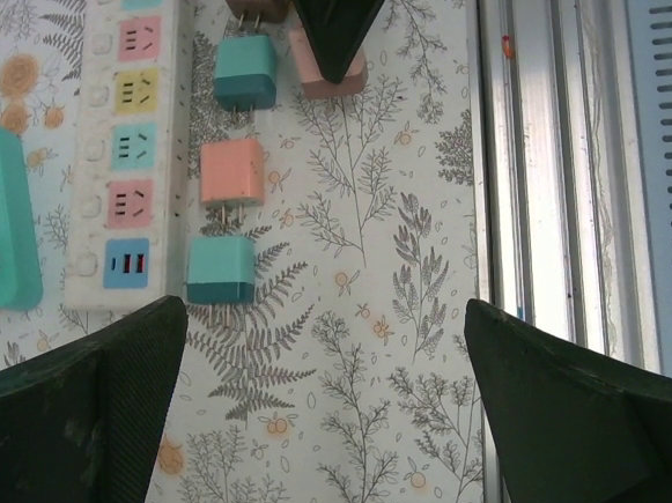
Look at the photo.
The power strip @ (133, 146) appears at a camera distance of 32.1cm.
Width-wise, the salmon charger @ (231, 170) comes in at 4.4cm.
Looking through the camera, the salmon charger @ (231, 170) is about 30.7cm away.
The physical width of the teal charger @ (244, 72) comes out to 4.4cm.
